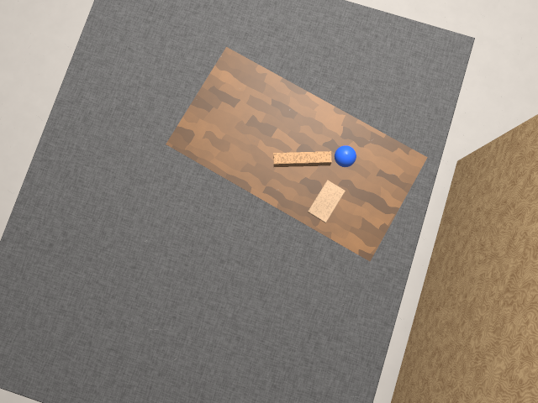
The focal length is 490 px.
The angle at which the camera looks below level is 82 degrees.
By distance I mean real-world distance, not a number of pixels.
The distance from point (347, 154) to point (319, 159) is 2 inches.
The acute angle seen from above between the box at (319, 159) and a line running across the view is 2 degrees.
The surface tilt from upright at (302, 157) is 90 degrees.
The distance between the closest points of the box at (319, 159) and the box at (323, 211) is 1 inch.
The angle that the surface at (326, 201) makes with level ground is 0 degrees.
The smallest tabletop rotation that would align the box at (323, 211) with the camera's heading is 37 degrees.
